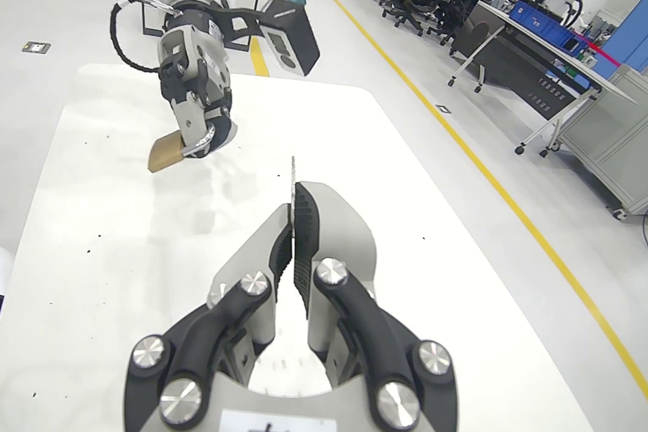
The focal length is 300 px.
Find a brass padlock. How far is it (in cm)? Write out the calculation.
Location: (164, 152)
Endpoints: (147, 159), (183, 144)
Span in the image = sqrt((183 - 147)**2 + (159 - 144)**2) = 39 px
True span ~ 3.7 cm
Depth = focal length * true span / span in the image = 300 * 3.7 / 39 = 28.5 cm
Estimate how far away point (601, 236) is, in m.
1.965
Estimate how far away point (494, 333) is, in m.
0.360
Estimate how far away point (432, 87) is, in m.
2.911
